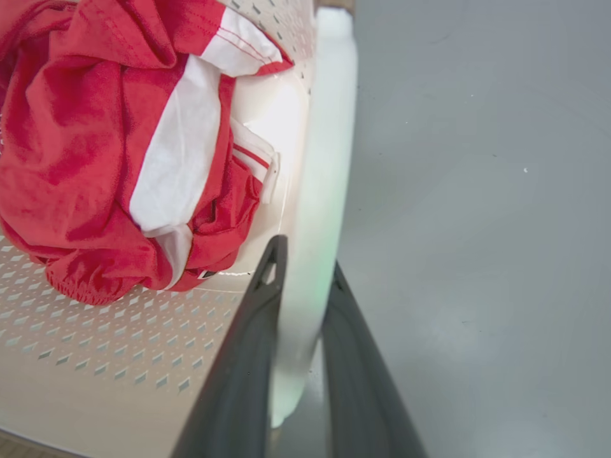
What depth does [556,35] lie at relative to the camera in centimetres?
26.9

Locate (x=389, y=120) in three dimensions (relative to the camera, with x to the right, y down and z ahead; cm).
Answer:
(7.9, -10.4, 30.3)

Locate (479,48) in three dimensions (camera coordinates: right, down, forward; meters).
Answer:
(0.154, -0.160, 0.279)

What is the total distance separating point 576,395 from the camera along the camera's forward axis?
33.3 cm

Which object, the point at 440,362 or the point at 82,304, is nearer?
the point at 82,304

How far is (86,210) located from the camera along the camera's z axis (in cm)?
19.4

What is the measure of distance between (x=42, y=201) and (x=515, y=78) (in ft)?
1.264

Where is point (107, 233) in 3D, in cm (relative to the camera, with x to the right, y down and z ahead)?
(-13.4, 0.3, 20.5)

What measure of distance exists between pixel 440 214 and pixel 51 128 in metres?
0.319

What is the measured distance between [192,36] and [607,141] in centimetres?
35.7

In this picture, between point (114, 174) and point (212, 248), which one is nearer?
point (114, 174)

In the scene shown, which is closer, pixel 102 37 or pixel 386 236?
pixel 102 37

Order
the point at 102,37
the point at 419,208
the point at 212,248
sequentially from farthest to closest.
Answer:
the point at 419,208 > the point at 212,248 > the point at 102,37

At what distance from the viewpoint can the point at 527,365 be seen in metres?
0.334

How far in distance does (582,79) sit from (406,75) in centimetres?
15.1

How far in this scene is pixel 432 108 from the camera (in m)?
0.295

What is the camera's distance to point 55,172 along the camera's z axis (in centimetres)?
18.9

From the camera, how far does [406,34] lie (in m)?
0.285

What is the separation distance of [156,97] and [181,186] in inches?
2.36

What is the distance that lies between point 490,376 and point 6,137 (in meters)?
0.471

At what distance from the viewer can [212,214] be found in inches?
9.99

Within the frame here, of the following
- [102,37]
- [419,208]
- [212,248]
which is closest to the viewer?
[102,37]

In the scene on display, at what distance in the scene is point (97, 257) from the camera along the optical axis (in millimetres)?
216
